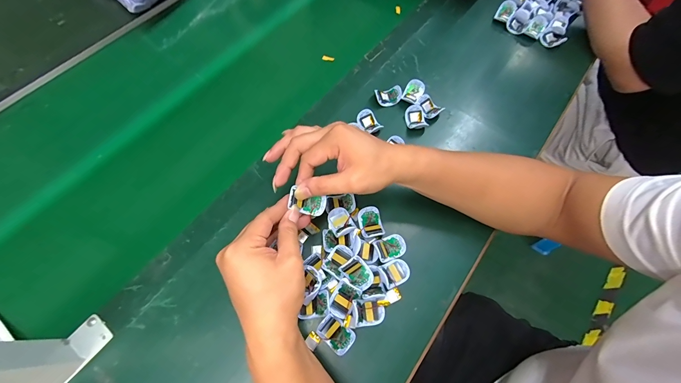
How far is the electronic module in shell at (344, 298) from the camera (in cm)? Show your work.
Edge pixels: (351, 284), (334, 314)
Physical size ≈ 4.1 cm
Apparent size = √((351 − 334)² + (314 − 284)²) = 34 px
Focal length ≈ 300 px
Distance from the camera = focal length × physical size / apparent size = 300 × 4.1 / 34 = 36.2 cm
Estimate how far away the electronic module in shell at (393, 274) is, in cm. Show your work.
Edge pixels: (386, 276), (408, 267)
Physical size ≈ 3.0 cm
Apparent size = √((408 − 386)² + (276 − 267)²) = 24 px
Distance from the camera = focal length × physical size / apparent size = 300 × 3.0 / 24 = 37.5 cm
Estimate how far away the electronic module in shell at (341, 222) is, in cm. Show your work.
Edge pixels: (332, 209), (342, 229)
Physical size ≈ 3.0 cm
Apparent size = √((342 − 332)² + (229 − 209)²) = 22 px
Distance from the camera = focal length × physical size / apparent size = 300 × 3.0 / 22 = 40.9 cm
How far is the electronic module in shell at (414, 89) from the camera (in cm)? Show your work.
Edge pixels: (419, 79), (408, 103)
Physical size ≈ 4.3 cm
Apparent size = √((419 − 408)² + (103 − 79)²) = 26 px
Distance from the camera = focal length × physical size / apparent size = 300 × 4.3 / 26 = 49.6 cm
